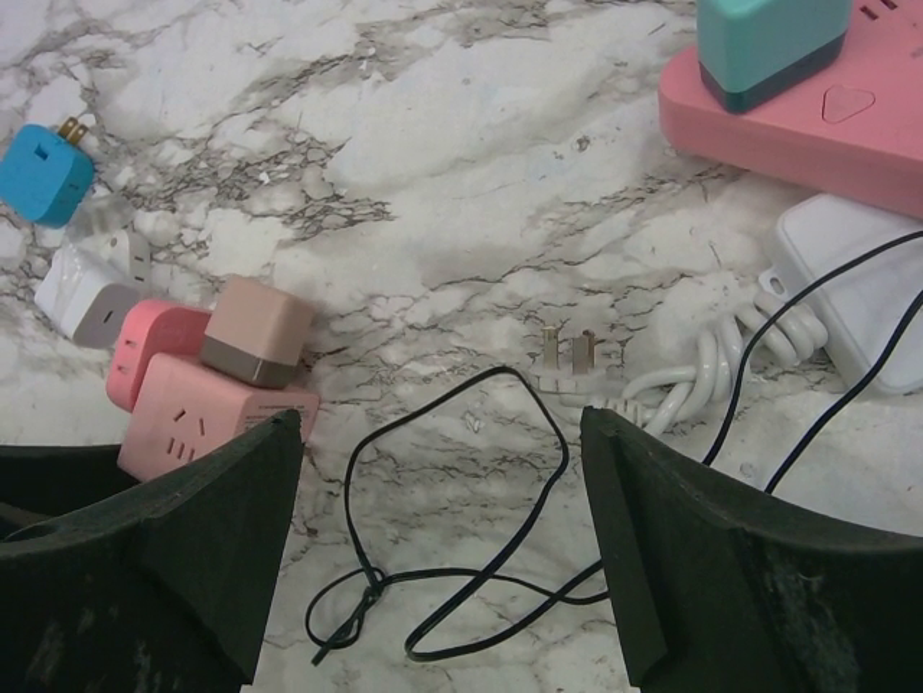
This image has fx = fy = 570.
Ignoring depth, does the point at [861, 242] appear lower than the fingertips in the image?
no

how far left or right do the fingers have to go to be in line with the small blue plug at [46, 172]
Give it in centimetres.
left 27.0

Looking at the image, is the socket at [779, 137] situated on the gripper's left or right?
right

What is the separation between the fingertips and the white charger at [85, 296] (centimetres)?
25.9

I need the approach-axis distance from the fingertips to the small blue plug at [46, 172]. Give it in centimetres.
24.8

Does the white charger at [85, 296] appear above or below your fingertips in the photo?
above

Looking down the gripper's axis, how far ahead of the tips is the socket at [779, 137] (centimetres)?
10.4

